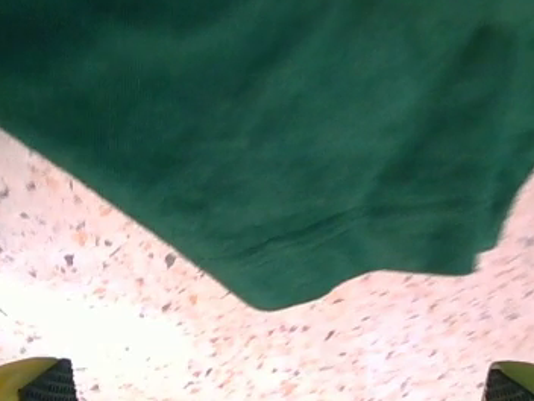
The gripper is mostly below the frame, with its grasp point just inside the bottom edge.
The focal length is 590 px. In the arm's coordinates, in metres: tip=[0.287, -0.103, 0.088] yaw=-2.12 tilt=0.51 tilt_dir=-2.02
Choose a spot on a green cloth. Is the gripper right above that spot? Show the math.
Green cloth: pixel (308, 32)
Where the gripper would land: (142, 208)
Error right in the picture: about 0.049 m
Error up in the picture: about 0.038 m
Picture right, in the arm's axes = (cos(yaw), sin(yaw)) = (cos(-2.12), sin(-2.12)) = (-0.522, -0.853)
Picture up, in the arm's axes = (-sin(yaw), cos(yaw)) = (0.853, -0.522)
Move = error right * picture right + error up * picture up = 0.049 * (-0.522, -0.853) + 0.038 * (0.853, -0.522) = (0.007, -0.062) m
Goal = tip + move = (0.287, -0.103) + (0.007, -0.062) = (0.294, -0.165) m
Length of the move = sqrt(0.007^2 + (-0.062)^2) = 0.062 m
Lined up (within 0.02 m)? 0.062 >= 0.02, so no
